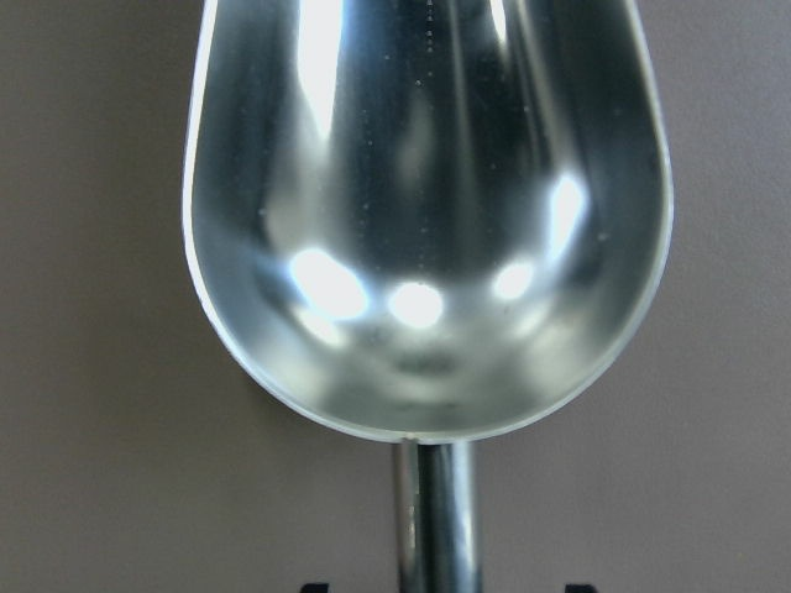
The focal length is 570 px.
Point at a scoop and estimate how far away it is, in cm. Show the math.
Pixel: (429, 194)
Endpoints: (199, 296), (651, 296)
Span in the image = 651 - 199 = 452 px
Real span ~ 10.6 cm
Depth = focal length * real span / span in the image = 570 * 10.6 / 452 = 13.4 cm
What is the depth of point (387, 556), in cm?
17.3
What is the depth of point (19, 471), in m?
0.174
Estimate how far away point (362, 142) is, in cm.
14.3
